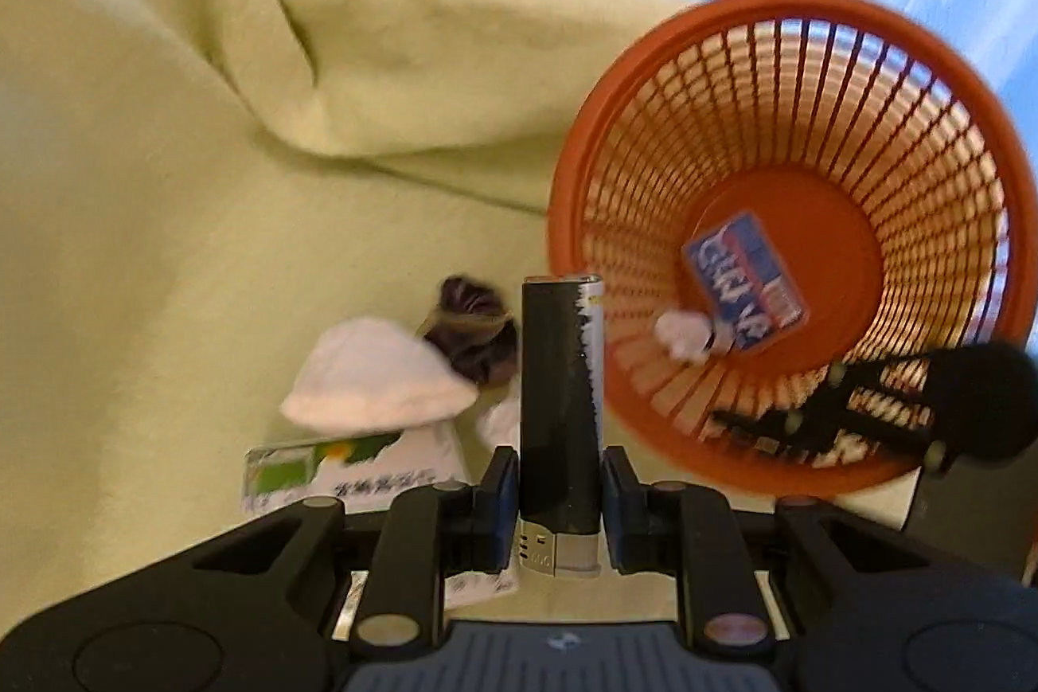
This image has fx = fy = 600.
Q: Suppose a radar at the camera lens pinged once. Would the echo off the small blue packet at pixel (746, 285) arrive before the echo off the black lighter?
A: no
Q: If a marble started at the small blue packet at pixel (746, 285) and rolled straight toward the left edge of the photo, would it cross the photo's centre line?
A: yes
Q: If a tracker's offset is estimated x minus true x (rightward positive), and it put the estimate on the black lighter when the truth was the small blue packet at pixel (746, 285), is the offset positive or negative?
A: negative
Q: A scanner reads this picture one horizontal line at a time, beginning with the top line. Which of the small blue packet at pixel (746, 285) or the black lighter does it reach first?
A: the small blue packet
